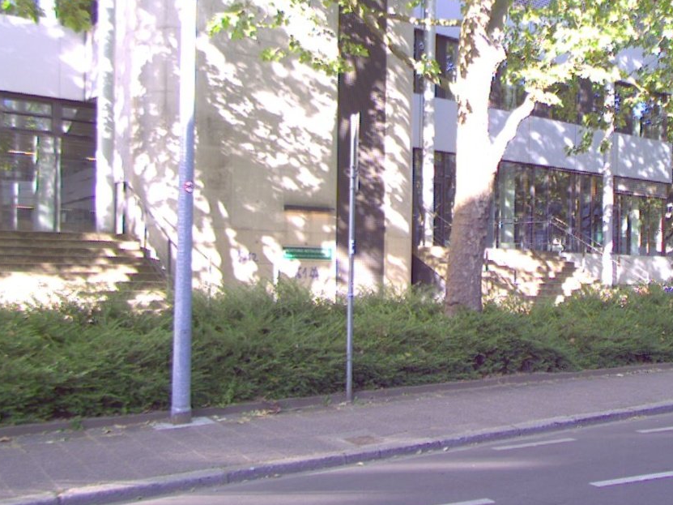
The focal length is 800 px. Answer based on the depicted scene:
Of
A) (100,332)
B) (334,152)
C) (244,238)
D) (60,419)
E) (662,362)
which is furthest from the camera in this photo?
(334,152)

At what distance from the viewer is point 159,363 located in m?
8.84

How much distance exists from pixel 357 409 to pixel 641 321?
20.9 ft

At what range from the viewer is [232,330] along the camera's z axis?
32.5ft

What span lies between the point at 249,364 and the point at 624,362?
20.6ft

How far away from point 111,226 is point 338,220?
4854mm

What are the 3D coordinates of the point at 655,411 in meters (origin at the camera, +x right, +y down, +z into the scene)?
(3.89, 1.87, 9.34)

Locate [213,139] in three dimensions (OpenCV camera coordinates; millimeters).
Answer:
(-2486, -2246, 17377)

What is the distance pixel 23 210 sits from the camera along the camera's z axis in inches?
949

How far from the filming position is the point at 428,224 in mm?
21370

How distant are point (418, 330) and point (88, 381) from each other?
4.16 metres

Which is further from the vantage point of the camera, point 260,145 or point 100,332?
point 260,145

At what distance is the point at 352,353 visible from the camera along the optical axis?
9.52 metres

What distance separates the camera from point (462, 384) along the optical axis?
10.3 metres

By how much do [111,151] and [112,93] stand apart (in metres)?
1.14

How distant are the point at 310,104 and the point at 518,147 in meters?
12.1

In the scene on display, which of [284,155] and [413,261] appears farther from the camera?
[413,261]

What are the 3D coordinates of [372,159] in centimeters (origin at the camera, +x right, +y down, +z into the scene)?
(90, -214, 1935)

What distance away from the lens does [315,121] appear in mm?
18525

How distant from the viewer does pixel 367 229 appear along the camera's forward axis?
19.3 meters

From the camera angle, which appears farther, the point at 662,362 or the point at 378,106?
the point at 378,106

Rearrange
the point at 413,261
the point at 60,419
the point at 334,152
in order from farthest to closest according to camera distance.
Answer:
1. the point at 413,261
2. the point at 334,152
3. the point at 60,419

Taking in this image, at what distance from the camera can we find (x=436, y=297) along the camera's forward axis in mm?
12833
